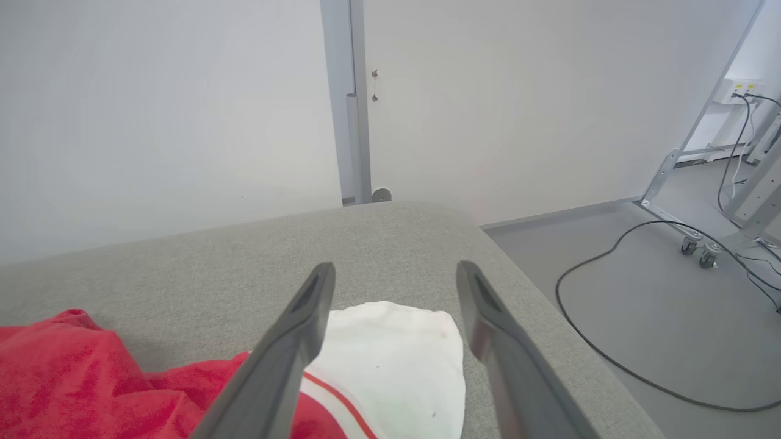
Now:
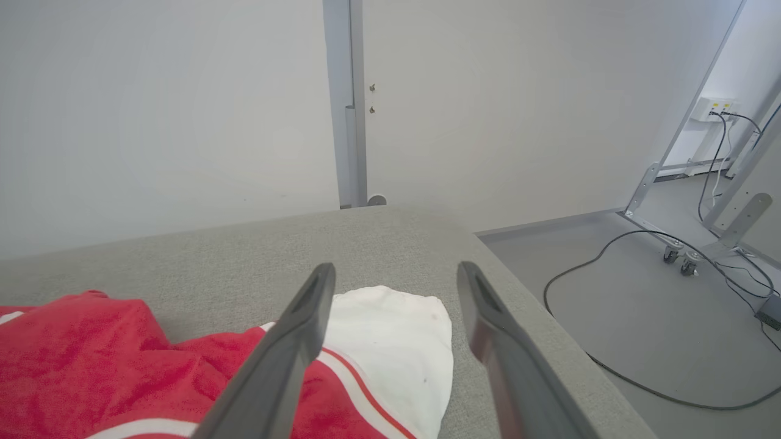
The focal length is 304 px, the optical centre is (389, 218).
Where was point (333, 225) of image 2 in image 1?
[333, 227]
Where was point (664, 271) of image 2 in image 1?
[681, 264]
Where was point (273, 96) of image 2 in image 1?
[267, 85]
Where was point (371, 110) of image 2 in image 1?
[373, 97]
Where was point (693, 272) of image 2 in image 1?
[712, 264]
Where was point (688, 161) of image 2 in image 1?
[707, 146]
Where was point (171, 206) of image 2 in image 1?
[164, 205]
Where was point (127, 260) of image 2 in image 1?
[113, 268]
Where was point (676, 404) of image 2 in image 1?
[693, 405]
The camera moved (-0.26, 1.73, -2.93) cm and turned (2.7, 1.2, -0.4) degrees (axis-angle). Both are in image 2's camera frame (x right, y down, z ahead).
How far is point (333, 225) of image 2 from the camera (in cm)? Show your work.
Match in image 1: (333, 227)
Lens distortion: small
With the camera's turn undone = (333, 227) rotated by (-2.7, -1.2, 0.4) degrees = (326, 241)
Disparity in y = 241 - 225 = 16 px
Pixels from centre = 241 - 218 = 23 px
Depth = (focal length × move down - pixels from centre × move ahead) / disparity = (304 × 1.73 - 23 × (-2.93)) / 16 = (525.92 - (-67.39)) / 16 = 593.31 / 16 = 37.1 cm
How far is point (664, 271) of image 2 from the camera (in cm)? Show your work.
Match in image 1: (681, 264)
Lens distortion: too large to triangulate
Depth by eye ≈ 84.0 cm
